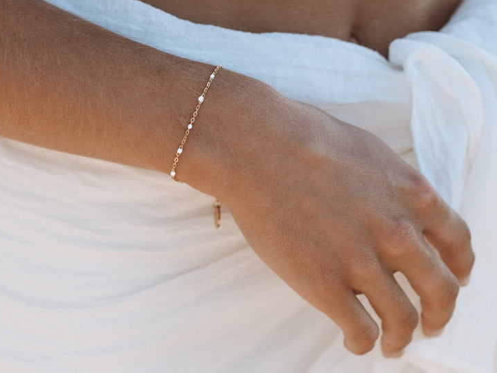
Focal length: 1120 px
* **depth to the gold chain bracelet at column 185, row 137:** 46.4cm
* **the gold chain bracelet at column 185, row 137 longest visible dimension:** 7.2cm
